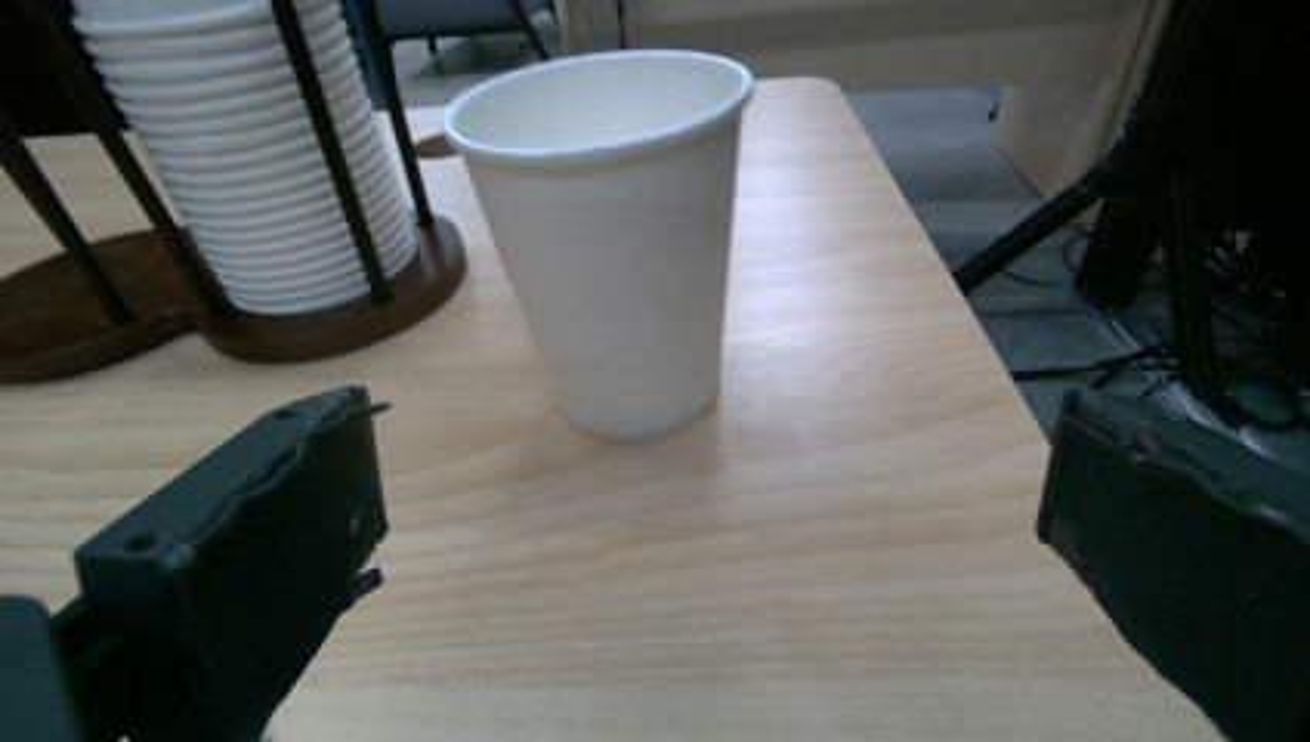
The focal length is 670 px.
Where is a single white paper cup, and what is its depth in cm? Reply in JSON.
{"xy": [607, 233], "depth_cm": 14.8}
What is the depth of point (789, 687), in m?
0.137
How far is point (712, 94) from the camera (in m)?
0.180
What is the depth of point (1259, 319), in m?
1.132
